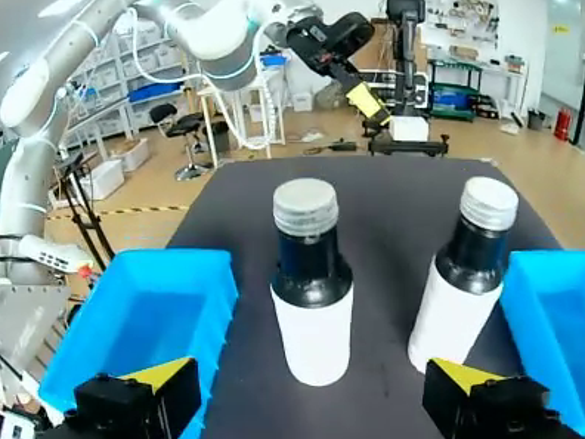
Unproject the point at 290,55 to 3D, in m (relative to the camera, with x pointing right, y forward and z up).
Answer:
(-0.077, 3.673, 2.139)

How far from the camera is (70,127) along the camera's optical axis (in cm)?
222.9

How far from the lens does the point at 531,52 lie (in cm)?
312.3

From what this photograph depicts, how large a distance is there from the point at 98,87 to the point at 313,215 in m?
5.221

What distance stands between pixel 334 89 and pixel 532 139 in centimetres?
256.6

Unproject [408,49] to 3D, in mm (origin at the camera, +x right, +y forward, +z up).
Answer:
(851, 2060, 1355)

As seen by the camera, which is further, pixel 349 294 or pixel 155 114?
pixel 155 114

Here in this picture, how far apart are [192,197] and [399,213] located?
1961 mm

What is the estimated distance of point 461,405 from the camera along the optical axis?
2.56 inches

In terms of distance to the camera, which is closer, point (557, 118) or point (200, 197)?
point (200, 197)

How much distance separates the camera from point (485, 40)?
10.656 feet

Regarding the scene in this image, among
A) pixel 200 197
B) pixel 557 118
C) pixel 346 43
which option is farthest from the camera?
pixel 557 118

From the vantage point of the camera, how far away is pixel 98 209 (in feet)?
7.730

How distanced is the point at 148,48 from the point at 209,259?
4351 millimetres

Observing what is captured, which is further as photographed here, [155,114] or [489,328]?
[155,114]

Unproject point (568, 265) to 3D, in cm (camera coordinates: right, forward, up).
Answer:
(35.8, 28.8, -4.9)

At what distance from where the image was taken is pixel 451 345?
0.765 feet

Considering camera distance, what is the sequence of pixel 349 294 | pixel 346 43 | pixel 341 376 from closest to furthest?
pixel 349 294 → pixel 341 376 → pixel 346 43

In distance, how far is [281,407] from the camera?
259mm

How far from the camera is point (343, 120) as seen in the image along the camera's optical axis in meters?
3.407

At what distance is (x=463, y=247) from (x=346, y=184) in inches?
16.42

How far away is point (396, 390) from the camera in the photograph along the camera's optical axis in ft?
0.849

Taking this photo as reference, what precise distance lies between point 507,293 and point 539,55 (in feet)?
16.761
